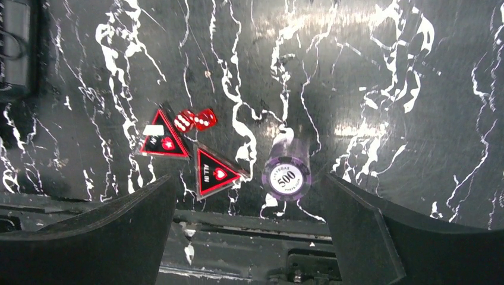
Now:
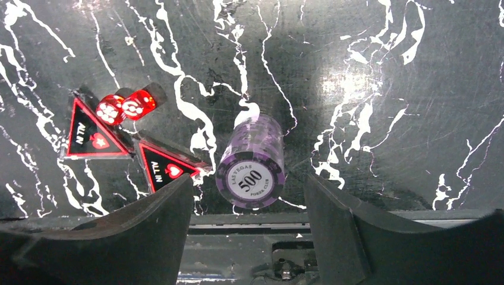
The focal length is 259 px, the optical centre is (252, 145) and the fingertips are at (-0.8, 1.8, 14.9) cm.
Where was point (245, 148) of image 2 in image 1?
[285, 155]
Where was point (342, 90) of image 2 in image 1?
[357, 126]
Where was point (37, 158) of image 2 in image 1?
[114, 152]
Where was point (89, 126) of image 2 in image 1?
[164, 131]
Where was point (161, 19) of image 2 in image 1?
[233, 62]
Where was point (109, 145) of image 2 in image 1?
[175, 147]
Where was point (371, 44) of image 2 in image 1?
[381, 96]
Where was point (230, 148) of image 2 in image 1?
[274, 154]
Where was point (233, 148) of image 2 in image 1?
[276, 155]
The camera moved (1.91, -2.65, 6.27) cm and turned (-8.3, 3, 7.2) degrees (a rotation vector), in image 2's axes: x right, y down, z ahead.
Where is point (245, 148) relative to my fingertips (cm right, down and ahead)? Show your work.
Same point in image 1: (285, 155)
Lens distortion: small
With the camera's turn undone = (285, 155) rotated by (8.3, -3, -7.2) degrees = (270, 114)
Shift in y = 114 − 148 = -34 px
Pixels from centre = 114 − 145 = -31 px
Depth = (focal length × move down − pixels from centre × move ahead) / shift = (259 × (-2.65) − (-31) × 6.27) / (-34) = (-686.35 − (-194.37)) / (-34) = -491.98 / (-34) = 14.5 cm
Right of the camera = (x − centre x) × depth / focal length = (245 − 252) × 14.5 / 259 = -0.4 cm
Down from the camera = (y − centre y) × depth / focal length = (148 − 145) × 14.5 / 259 = 0.2 cm
Offset = (right, down, depth) − fingertips = (-0.4, 0.2, 14.5) − (-0.8, 1.8, 14.9) = (0.4, -1.6, -0.4) cm
Between the fingers? maybe
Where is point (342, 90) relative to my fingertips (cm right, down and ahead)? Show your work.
Same point in image 1: (357, 126)
Lens distortion: small
With the camera's turn undone = (357, 126) rotated by (8.3, -3, -7.2) degrees = (338, 76)
Shift in y = 76 − 90 = -14 px
Pixels from centre = 76 − 145 = -69 px
Depth = (focal length × move down − pixels from centre × move ahead) / shift = (259 × (-2.65) − (-69) × 6.27) / (-14) = (-686.35 − (-432.63)) / (-14) = -253.72 / (-14) = 18.1 cm
Right of the camera = (x − centre x) × depth / focal length = (342 − 252) × 18.1 / 259 = 6.3 cm
Down from the camera = (y − centre y) × depth / focal length = (90 − 145) × 18.1 / 259 = -3.8 cm
Offset = (right, down, depth) − fingertips = (6.3, -3.8, 18.1) − (-0.8, 1.8, 14.9) = (7.1, -5.6, 3.2) cm
Between the fingers? no
